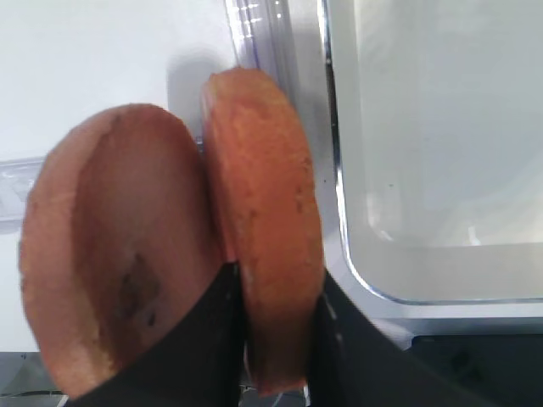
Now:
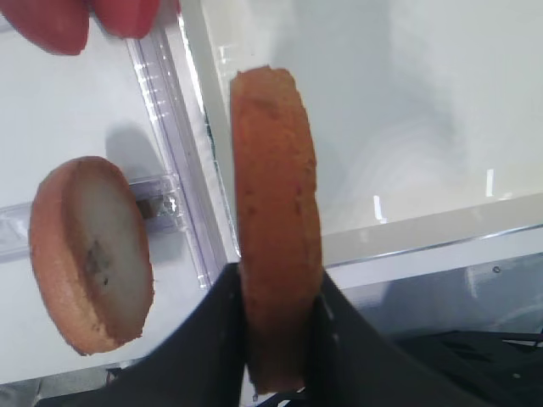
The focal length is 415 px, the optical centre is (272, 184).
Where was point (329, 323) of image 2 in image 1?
on the gripper
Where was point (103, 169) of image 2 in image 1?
[157, 126]
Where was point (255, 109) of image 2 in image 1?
moved
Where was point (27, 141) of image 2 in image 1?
[60, 68]
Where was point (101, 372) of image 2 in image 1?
hidden
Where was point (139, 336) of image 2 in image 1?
hidden
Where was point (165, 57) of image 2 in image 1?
out of view
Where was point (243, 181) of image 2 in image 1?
moved
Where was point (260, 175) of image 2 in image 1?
moved
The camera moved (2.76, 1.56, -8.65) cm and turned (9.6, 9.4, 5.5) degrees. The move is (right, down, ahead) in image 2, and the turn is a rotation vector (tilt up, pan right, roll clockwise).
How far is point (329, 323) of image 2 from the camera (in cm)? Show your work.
Match in image 1: it moves with the camera, so can't triangulate
Estimated depth ≈ 8.4 cm
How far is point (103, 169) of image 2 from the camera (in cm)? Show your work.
Match in image 1: (157, 126)
Lens distortion: small
Corrected for the turn = (157, 126) rotated by (-9.6, -9.4, -5.5) degrees = (79, 210)
Disparity in y = 210 - 169 = 41 px
Pixels from centre = 210 - 184 = 26 px
Depth = (focal length × move down - pixels from centre × move ahead) / disparity = (415 × 1.56 - 26 × (-8.65)) / 41 = (647.4 - (-224.9)) / 41 = 872.3 / 41 = 21.3 cm
